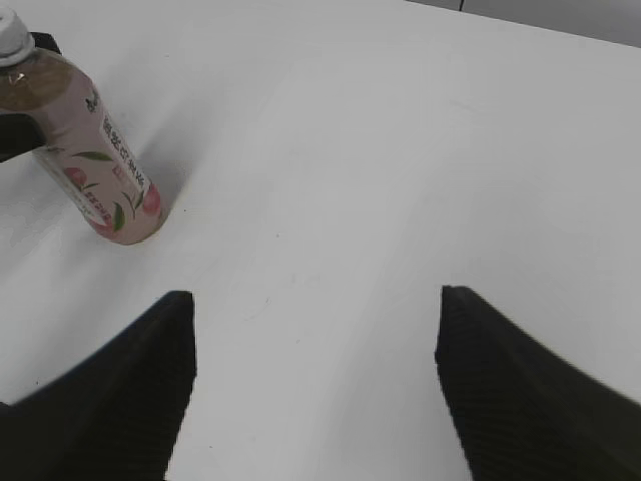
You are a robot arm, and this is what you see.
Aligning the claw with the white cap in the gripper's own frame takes 17 cm to the left and 5 cm up.
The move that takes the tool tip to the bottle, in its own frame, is 16 cm to the left, 1 cm up and 22 cm forward.
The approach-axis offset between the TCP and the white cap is 21 cm.
